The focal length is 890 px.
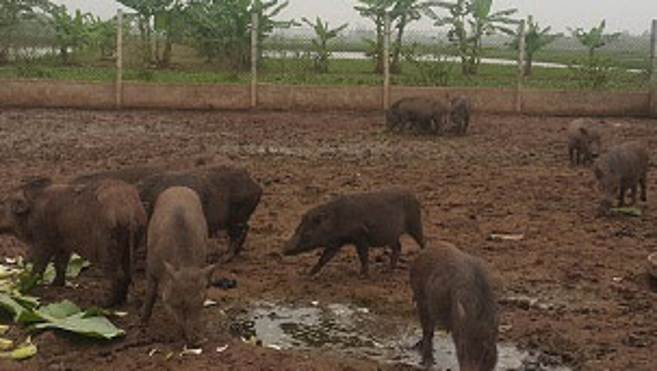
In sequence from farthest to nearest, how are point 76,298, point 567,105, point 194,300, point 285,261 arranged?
1. point 567,105
2. point 285,261
3. point 76,298
4. point 194,300

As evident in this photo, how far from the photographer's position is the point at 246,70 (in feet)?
92.3

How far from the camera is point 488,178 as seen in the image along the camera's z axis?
43.0ft

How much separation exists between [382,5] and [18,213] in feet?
79.4

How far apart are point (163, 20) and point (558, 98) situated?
13278 mm

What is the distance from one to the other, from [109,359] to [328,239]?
2796mm

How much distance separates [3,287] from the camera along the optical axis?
706 centimetres

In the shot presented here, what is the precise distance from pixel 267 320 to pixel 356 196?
6.04ft

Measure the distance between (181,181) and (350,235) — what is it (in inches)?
64.6

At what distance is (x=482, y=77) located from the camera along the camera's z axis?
2975 cm

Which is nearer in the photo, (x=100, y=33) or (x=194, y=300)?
(x=194, y=300)

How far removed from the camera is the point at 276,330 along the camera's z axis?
663 centimetres

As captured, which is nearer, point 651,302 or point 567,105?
point 651,302

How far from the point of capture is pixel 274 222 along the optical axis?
9.99 meters

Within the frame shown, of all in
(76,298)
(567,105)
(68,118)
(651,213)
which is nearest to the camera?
(76,298)

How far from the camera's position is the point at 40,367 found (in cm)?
556

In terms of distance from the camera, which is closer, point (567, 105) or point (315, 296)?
point (315, 296)

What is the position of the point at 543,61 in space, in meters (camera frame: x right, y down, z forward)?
(10.79, -6.25, 44.80)

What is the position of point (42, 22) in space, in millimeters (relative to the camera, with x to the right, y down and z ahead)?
(-9643, -5466, 29271)

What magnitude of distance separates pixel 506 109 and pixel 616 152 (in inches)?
483

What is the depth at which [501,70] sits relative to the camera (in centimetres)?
3426

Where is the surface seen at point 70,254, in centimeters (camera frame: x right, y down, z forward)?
(-222, 59, 766)

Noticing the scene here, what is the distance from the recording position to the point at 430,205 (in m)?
11.0
